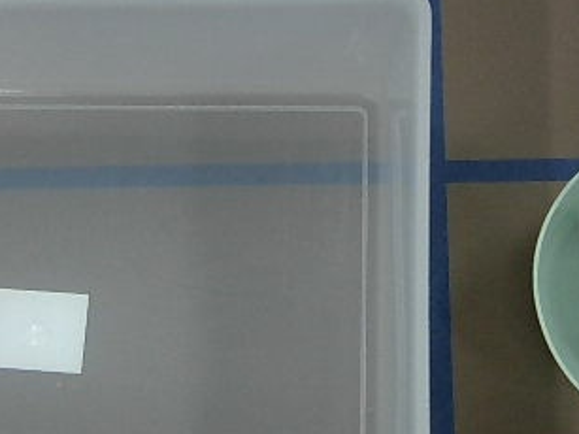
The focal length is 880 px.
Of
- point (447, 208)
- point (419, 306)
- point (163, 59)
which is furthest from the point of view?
point (447, 208)

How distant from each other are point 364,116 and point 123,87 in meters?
0.108

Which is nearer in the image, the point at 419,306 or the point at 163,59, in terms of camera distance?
the point at 419,306

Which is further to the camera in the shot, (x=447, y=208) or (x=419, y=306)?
(x=447, y=208)

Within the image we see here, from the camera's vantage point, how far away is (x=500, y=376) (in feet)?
1.222

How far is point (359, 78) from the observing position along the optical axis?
37.6 centimetres

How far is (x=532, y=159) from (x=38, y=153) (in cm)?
21.9

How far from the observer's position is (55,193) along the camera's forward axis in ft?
1.283

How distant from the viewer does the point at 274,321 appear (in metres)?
0.378

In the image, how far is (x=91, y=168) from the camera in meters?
0.392

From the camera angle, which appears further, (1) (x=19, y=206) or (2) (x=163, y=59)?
(1) (x=19, y=206)

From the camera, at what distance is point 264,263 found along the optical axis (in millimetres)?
383

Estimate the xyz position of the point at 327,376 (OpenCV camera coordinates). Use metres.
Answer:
(0.016, 0.068, 0.374)

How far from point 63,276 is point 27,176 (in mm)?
49

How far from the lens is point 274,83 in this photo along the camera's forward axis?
38.4cm

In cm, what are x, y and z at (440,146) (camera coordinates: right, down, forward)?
(6.6, -3.1, 38.9)

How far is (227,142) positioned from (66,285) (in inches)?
3.75

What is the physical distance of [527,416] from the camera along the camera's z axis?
14.53 inches

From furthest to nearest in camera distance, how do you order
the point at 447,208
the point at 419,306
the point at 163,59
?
the point at 447,208 → the point at 163,59 → the point at 419,306

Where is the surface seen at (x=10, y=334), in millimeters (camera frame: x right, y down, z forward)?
(-123, 52, 381)

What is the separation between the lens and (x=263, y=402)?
1.222 feet

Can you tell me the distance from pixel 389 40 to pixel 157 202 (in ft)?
0.414

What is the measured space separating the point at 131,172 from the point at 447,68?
5.85 inches
